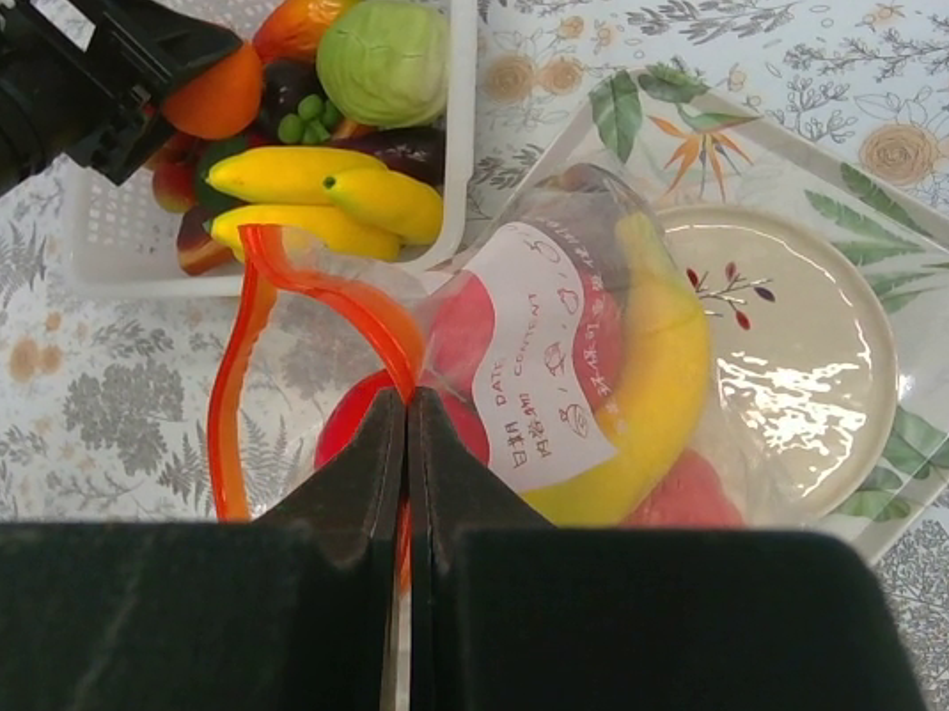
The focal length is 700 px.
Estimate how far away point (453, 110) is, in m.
0.43
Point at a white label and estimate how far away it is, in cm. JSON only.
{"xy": [515, 406], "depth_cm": 18.7}
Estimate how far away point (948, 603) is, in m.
0.38
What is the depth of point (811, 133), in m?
0.44
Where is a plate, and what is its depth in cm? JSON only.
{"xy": [799, 327], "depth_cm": 41.1}
